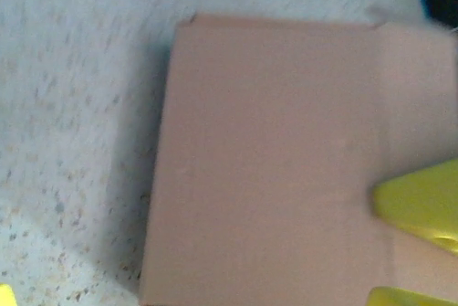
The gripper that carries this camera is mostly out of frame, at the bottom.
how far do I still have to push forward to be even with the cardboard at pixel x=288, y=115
95 mm.
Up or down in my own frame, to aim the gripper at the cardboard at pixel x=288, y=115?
Up.
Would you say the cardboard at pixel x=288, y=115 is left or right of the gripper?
Right.
